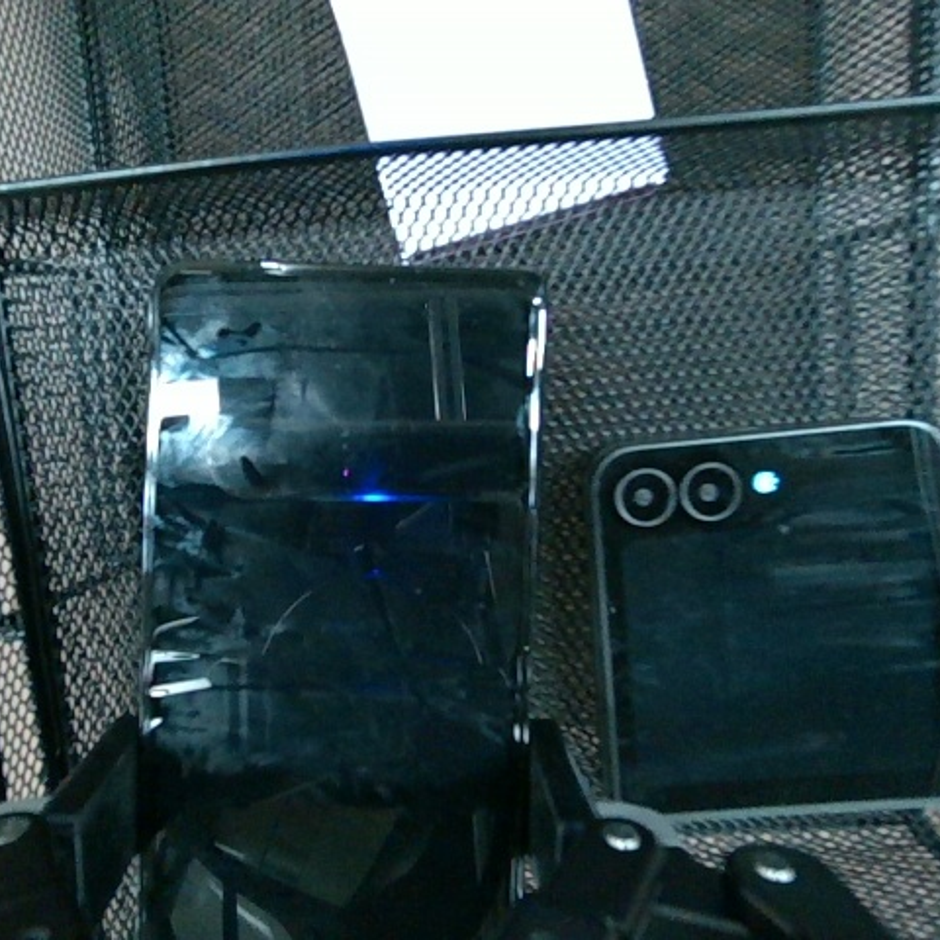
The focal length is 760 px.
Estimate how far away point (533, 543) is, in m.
0.132
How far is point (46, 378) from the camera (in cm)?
18.1
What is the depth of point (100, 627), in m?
0.204
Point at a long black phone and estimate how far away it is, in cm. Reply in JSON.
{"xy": [339, 529], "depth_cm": 13.2}
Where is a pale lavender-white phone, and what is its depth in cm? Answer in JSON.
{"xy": [496, 71], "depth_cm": 19.9}
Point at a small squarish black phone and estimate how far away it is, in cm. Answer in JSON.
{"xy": [778, 619], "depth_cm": 15.5}
